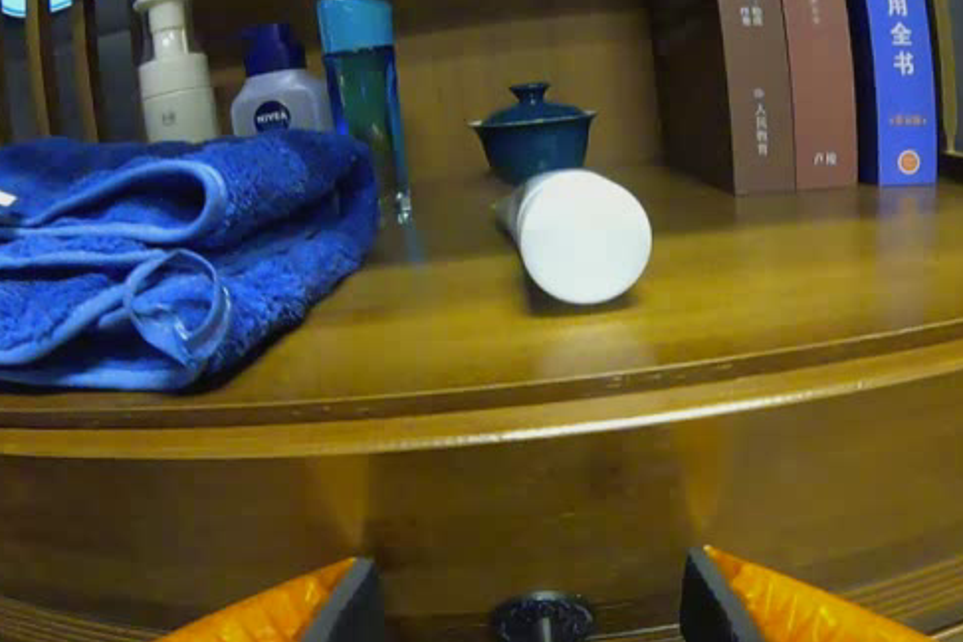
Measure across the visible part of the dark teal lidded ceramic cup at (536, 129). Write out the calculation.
True size: about 6.5 cm
Opposite edges: (483, 146), (593, 113)
Size in the image = sqrt((593 - 483)^2 + (146 - 113)^2) = 115 px
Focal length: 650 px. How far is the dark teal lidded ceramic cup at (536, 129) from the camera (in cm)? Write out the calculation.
Distance from the camera = focal length * true size / size in the image = 650 * 6.5 / 115 = 36.7 cm
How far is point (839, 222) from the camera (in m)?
0.243
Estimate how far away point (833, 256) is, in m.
0.200
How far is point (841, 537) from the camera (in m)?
0.142
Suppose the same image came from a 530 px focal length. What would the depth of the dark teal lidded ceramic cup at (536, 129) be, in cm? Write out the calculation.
Distance from the camera = focal length * true size / size in the image = 530 * 6.5 / 115 = 30.0 cm
